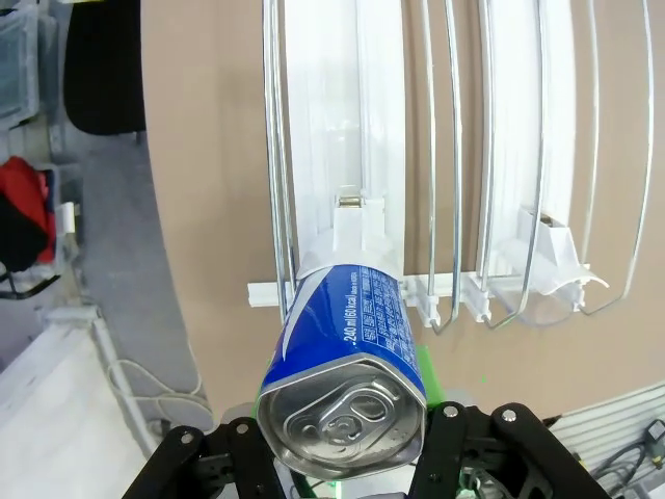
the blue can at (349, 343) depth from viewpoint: 10 cm
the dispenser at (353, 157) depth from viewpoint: 21 cm
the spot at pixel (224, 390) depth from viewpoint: 28 cm
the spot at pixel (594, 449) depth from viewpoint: 54 cm
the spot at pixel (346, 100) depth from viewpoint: 19 cm
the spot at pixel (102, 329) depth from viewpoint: 128 cm
